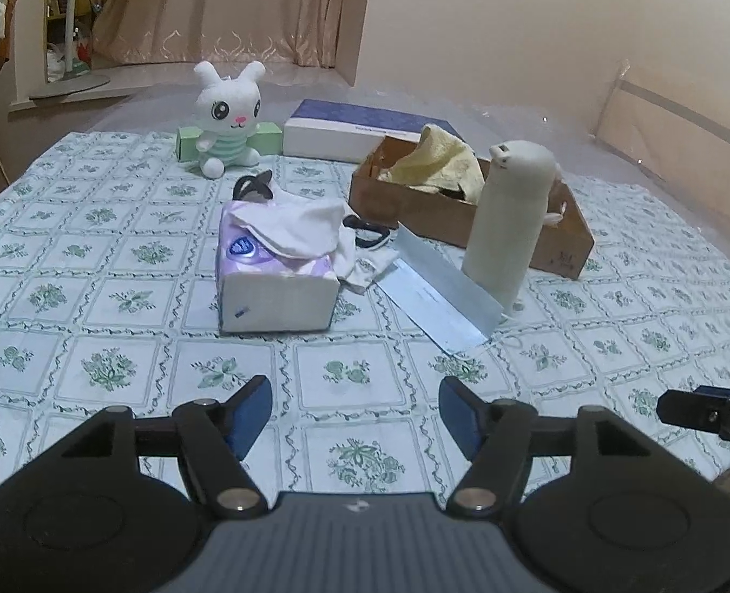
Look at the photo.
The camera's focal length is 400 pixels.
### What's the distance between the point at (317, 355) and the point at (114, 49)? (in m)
2.31 m

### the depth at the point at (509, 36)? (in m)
1.33 m

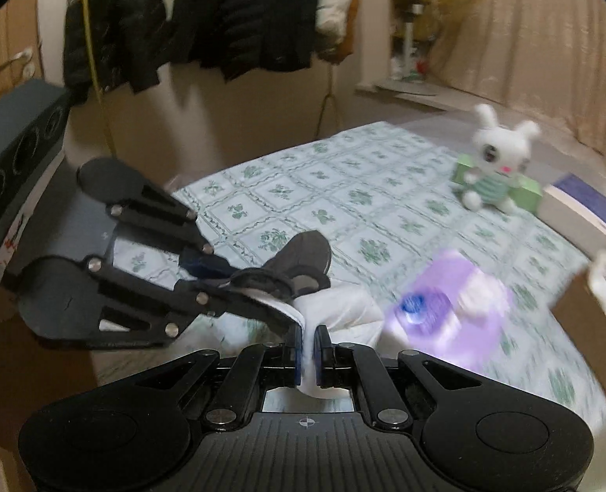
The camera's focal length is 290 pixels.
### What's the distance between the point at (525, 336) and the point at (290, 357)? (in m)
0.31 m

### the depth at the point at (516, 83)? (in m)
1.32 m

